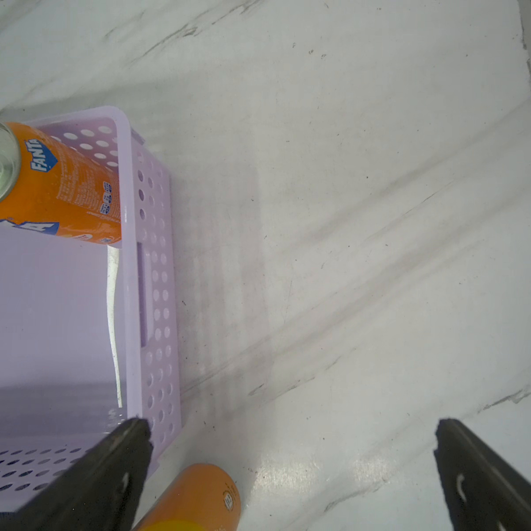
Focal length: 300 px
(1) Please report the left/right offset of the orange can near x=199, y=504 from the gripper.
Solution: left by 6.7 cm
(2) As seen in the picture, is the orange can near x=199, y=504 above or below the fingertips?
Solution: below
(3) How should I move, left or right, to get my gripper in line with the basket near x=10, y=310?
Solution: left
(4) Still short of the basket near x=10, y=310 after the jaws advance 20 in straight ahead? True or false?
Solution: false
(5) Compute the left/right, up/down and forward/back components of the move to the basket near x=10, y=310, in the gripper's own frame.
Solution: left by 28.9 cm, down by 8.5 cm and forward by 18.6 cm
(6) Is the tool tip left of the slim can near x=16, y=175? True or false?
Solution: false
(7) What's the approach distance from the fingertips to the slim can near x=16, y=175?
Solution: 12.2 cm
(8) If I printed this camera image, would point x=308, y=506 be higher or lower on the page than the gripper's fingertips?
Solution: lower
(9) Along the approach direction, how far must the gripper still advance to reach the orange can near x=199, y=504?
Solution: 5.5 cm
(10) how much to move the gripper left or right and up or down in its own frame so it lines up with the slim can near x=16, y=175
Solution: left by 17.1 cm and up by 5.3 cm
